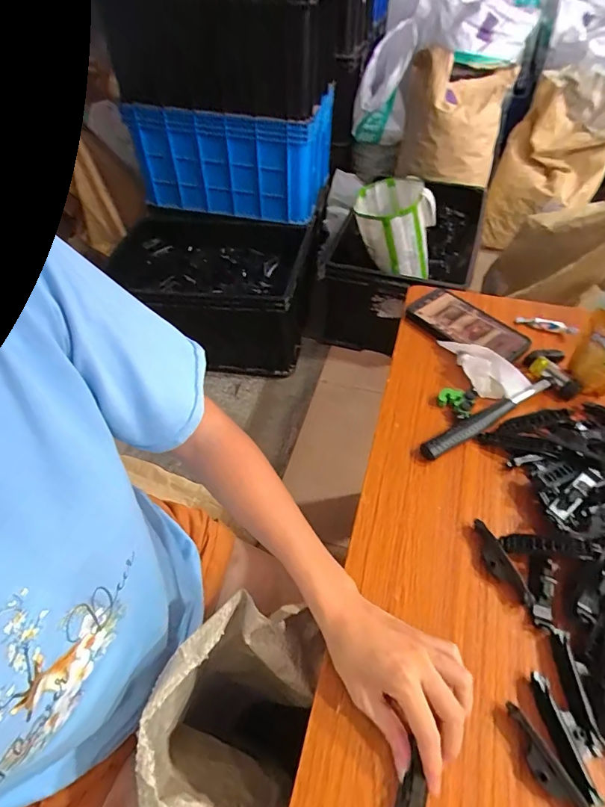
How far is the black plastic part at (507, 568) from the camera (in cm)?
40.0
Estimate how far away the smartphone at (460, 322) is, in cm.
59.6
